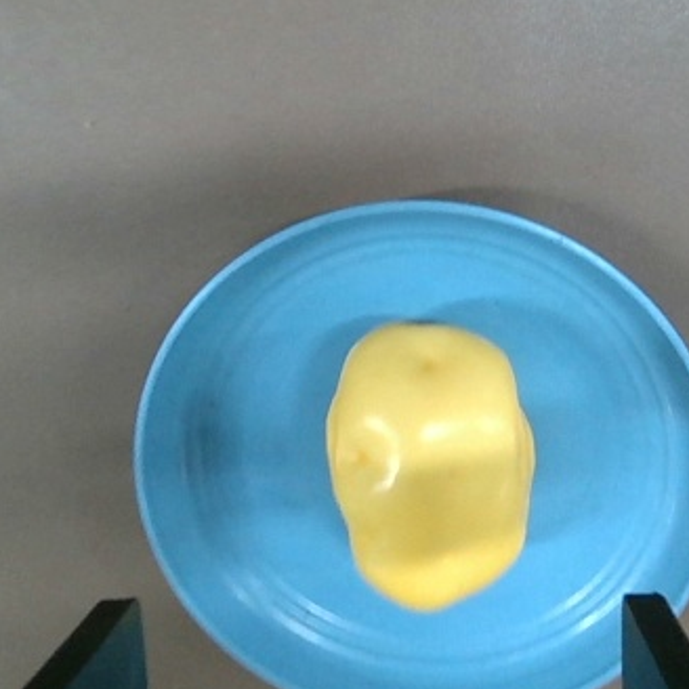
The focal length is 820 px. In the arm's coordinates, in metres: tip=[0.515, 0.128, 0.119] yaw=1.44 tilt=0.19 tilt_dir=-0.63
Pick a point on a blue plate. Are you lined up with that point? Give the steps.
Blue plate: at (244, 524)
Where the gripper would land: (424, 443)
Offset right in the picture ≈ -0.073 m
Offset up in the picture ≈ -0.056 m
Picture right, in the arm's axes = (cos(yaw), sin(yaw)) = (cos(1.44), sin(1.44)) = (0.130, 0.991)
Picture up, in the arm's axes = (-sin(yaw), cos(yaw)) = (-0.991, 0.130)
Move = offset right × picture right + offset up × picture up = -0.073 × (0.130, 0.991) + (-0.056) × (-0.991, 0.130) = (0.046, -0.080) m
New position = tip + move = (0.515, 0.128) + (0.046, -0.080) = (0.561, 0.048) m
Distance to move = √(0.046² + (-0.080)²) = 0.092 m
Lined up (within 0.02 m)? 0.092 ≥ 0.02, so no
